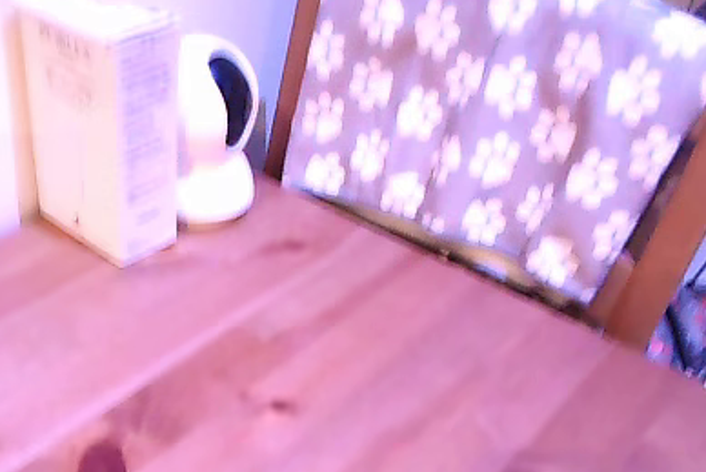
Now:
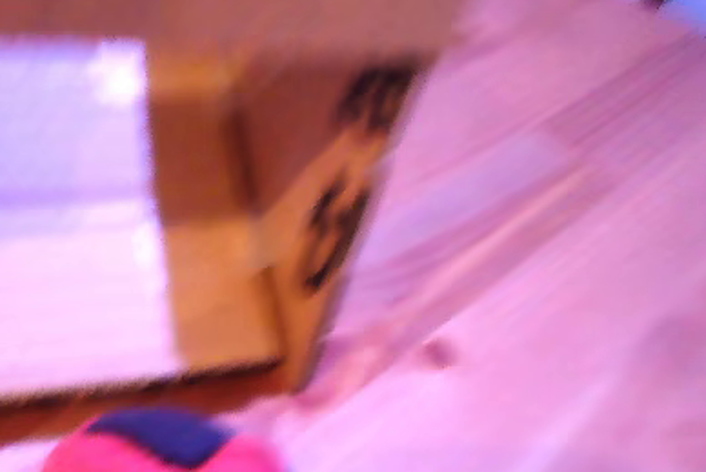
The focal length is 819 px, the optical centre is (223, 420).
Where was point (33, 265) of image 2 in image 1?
out of view
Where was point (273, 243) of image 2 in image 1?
out of view
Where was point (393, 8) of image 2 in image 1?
out of view
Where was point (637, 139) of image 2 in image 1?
out of view
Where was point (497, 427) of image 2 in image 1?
out of view
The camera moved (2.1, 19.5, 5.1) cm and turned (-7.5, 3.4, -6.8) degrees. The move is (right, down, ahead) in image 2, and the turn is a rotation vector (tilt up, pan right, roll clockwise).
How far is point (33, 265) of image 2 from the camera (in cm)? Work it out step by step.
Match in image 1: out of view, so can't triangulate
Depth: about 20.6 cm
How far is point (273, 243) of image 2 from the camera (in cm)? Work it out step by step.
Match in image 1: out of view, so can't triangulate
Depth: about 22.2 cm
